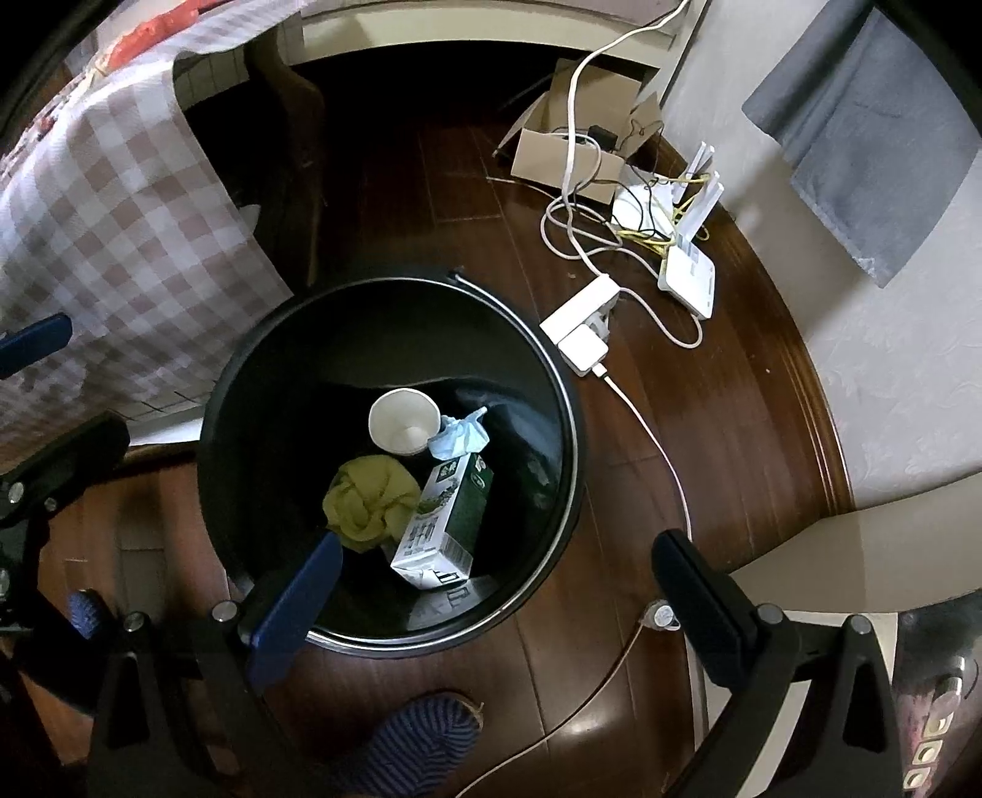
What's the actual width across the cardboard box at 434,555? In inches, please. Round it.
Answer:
approx. 2 inches
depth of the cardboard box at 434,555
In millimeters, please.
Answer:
approx. 266 millimeters
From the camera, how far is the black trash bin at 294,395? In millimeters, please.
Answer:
approx. 273 millimeters
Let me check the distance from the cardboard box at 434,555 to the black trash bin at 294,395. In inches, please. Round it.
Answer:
approx. 7 inches
